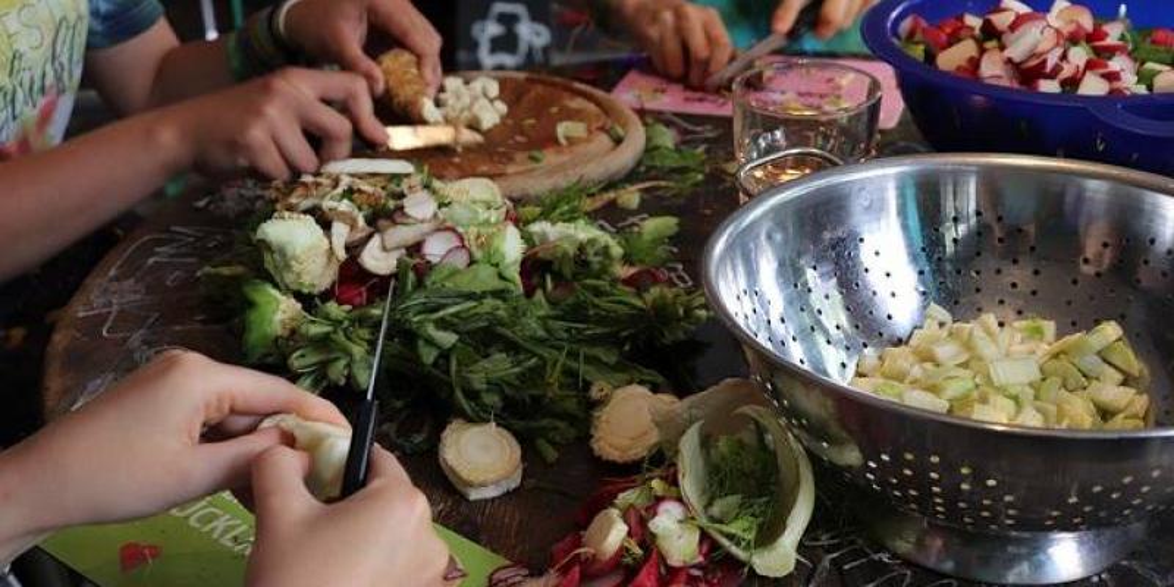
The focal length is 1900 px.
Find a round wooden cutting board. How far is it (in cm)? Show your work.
Pixel: (539, 143)
Edge pixels: (398, 154), (642, 125)
Size in the image = √((642 − 398)² + (154 − 125)²) = 246 px
Physical size ≈ 16.3 cm
Distance from the camera = focal length × physical size ÷ size in the image = 1900 × 16.3 ÷ 246 = 125.9 cm
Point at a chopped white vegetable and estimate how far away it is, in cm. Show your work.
Pixel: (319, 451)
Edge pixels: (291, 414), (341, 492)
Size in the image = √((341 − 291)² + (492 − 414)²) = 93 px
Physical size ≈ 4.1 cm
Distance from the camera = focal length × physical size ÷ size in the image = 1900 × 4.1 ÷ 93 = 83.8 cm
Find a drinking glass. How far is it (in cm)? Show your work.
Pixel: (801, 119)
Edge pixels: (734, 143), (879, 93)
Size in the image = √((879 − 734)² + (143 − 93)²) = 153 px
Physical size ≈ 9.3 cm
Distance from the camera = focal length × physical size ÷ size in the image = 1900 × 9.3 ÷ 153 = 115.5 cm
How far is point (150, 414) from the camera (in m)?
0.842
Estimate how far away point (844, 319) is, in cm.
99.6
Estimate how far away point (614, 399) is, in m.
0.950
